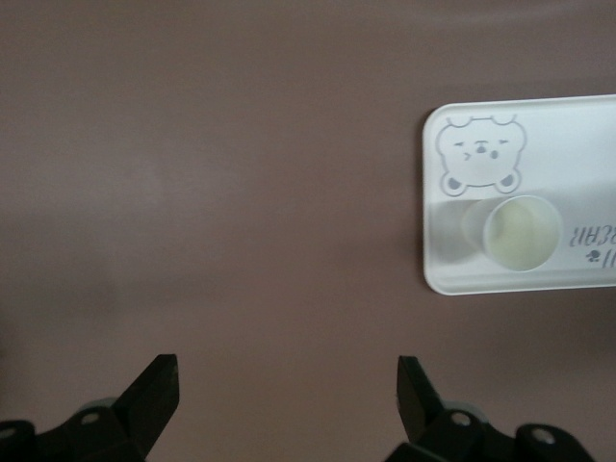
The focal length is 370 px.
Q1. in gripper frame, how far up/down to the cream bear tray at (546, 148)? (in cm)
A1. up 13.8 cm

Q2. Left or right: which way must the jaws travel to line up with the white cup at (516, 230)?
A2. right

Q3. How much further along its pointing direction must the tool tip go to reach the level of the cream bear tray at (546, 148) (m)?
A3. 0.276 m

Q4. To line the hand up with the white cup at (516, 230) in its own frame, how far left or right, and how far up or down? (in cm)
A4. right 25.3 cm / up 4.3 cm

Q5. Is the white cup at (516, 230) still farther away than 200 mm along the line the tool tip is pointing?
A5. yes

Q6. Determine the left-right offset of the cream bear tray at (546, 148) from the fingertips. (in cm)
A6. right 28.1 cm

